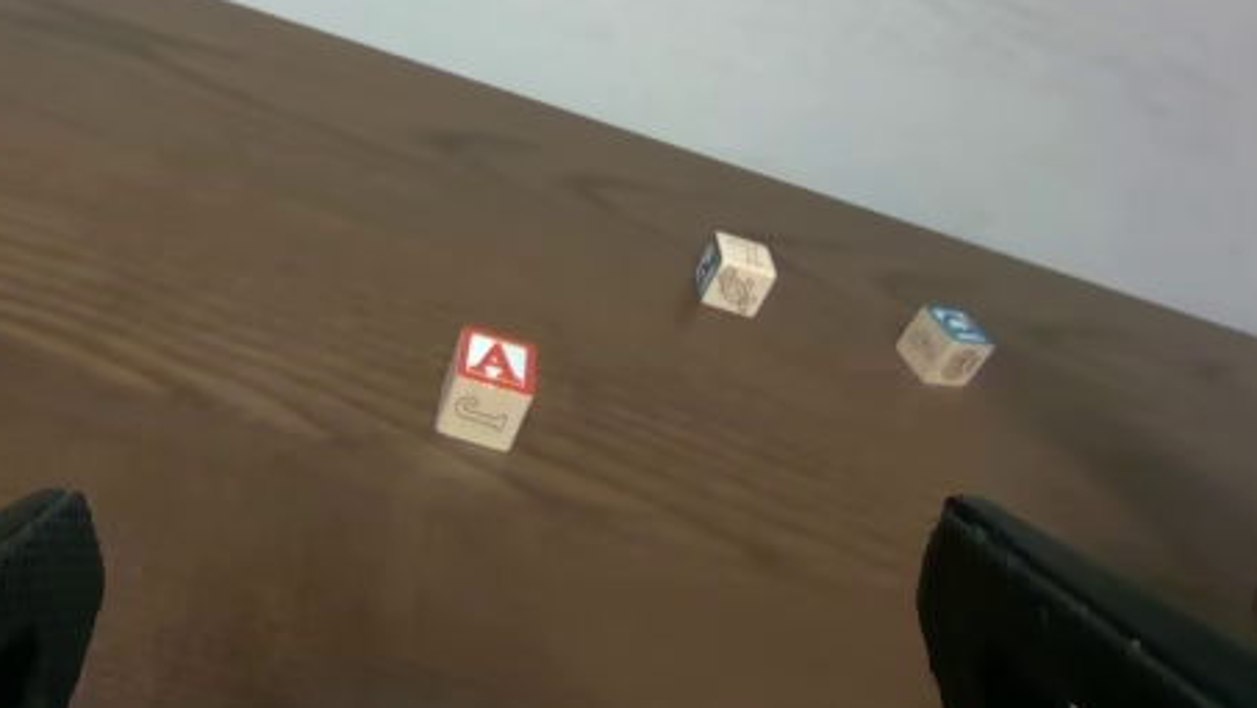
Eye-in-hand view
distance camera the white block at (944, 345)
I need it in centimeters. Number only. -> 46.4
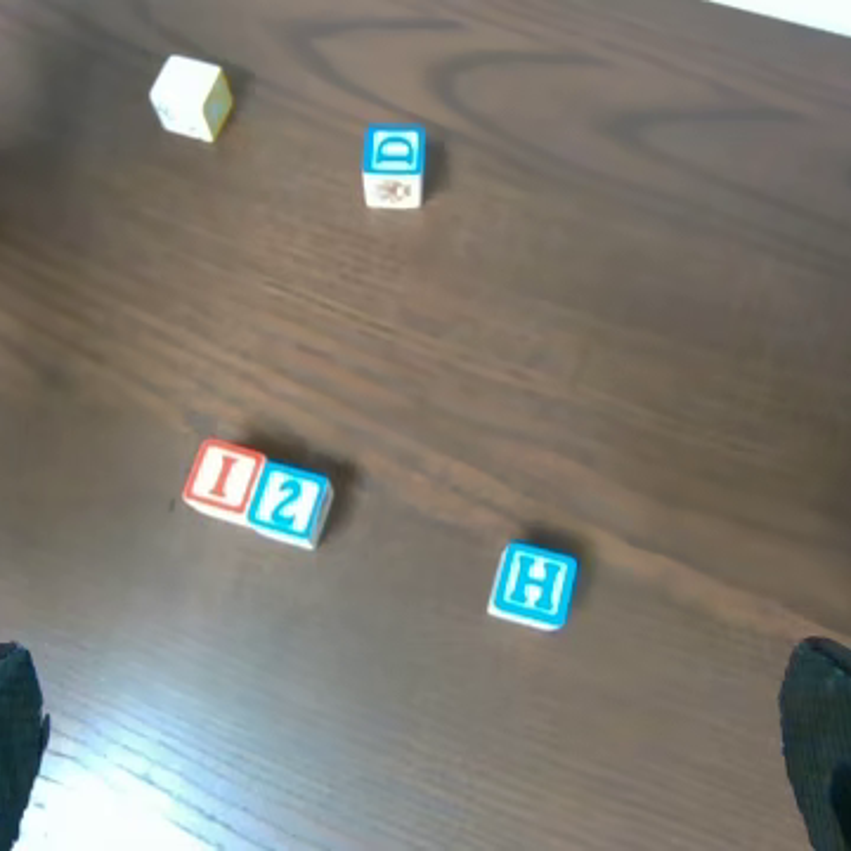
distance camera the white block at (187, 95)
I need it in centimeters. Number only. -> 40.4
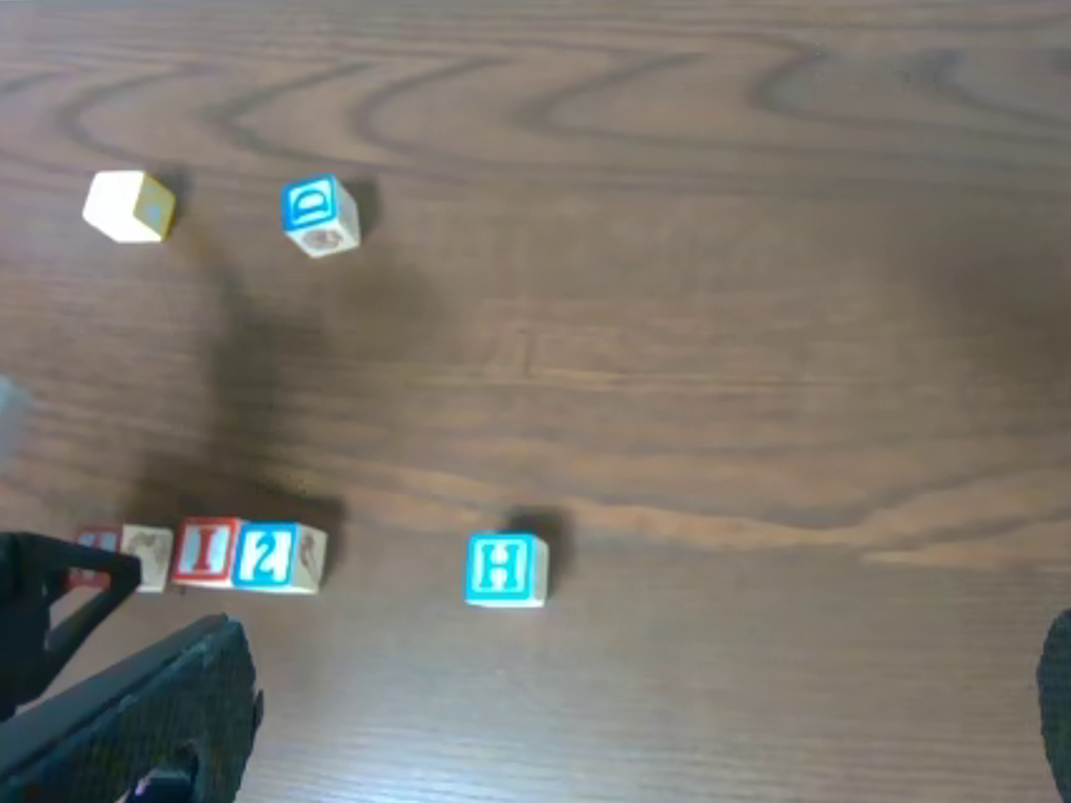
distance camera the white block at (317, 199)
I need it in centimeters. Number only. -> 43.8
